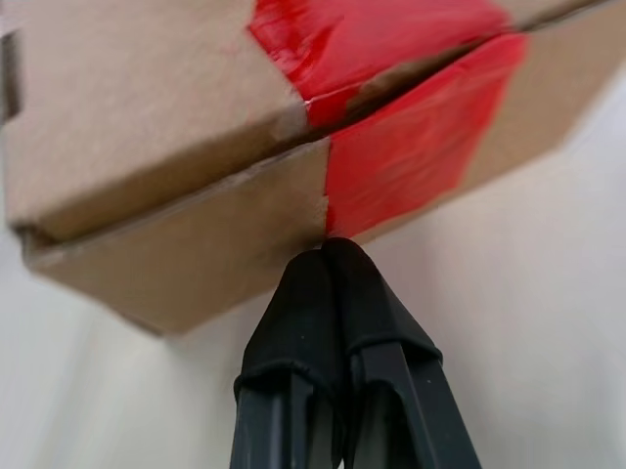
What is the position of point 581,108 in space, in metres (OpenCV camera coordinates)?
(0.075, -0.034, 0.102)

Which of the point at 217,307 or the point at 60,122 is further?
the point at 217,307

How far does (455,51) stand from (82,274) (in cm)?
7.3

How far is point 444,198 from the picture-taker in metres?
0.108

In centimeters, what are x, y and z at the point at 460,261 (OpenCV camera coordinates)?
(4.2, 0.7, 10.3)

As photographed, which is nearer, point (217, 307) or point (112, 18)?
point (112, 18)

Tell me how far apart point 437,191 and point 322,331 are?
2.32 inches

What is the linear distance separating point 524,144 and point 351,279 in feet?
0.228

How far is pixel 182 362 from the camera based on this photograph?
0.319 ft

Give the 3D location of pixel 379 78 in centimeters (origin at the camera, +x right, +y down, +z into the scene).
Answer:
(1.2, -2.5, 6.1)

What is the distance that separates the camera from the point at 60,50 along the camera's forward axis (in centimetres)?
7.3

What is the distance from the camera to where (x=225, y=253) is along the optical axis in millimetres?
77

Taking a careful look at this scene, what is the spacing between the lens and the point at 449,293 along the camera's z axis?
0.098 meters

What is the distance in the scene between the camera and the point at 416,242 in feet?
0.350

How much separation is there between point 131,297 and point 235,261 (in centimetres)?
2.2

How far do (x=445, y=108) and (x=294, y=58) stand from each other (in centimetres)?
2.9

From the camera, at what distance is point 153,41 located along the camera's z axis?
0.233ft

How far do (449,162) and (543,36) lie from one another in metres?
0.030

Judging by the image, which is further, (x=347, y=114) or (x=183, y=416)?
(x=183, y=416)

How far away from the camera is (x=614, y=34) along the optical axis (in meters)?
0.078

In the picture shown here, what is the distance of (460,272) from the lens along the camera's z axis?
101 millimetres
